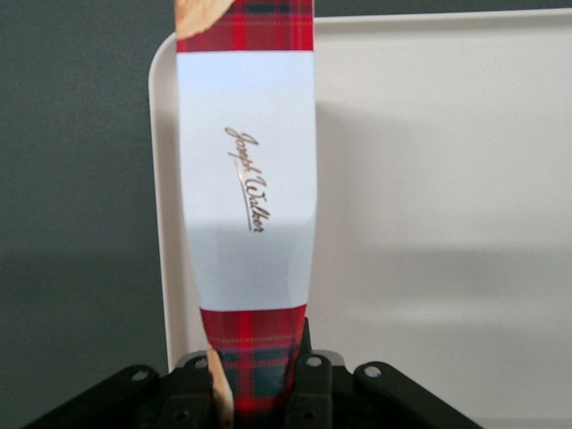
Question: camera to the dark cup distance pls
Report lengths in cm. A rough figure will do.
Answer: No dark cup visible.

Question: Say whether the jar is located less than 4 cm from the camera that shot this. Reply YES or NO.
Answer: No jar visible.

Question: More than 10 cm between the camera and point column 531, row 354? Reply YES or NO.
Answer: YES.

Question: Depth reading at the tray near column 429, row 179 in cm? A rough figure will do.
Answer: 22 cm.

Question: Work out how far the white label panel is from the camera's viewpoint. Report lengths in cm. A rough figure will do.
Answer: 10 cm.

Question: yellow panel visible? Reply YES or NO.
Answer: NO.

